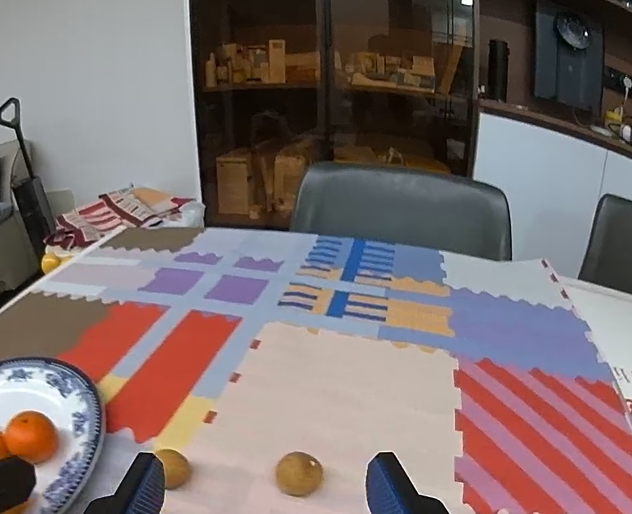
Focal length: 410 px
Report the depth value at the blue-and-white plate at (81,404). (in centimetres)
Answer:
Close to 26.3 centimetres.
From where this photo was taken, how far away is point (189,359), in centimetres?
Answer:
Its depth is about 34.3 centimetres.
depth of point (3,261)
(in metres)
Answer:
Looks like 1.624 metres.
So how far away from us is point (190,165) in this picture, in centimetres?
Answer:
163.0 centimetres.
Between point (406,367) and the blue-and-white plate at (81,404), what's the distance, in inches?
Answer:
The distance is about 11.0 inches.
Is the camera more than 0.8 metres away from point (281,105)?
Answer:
yes
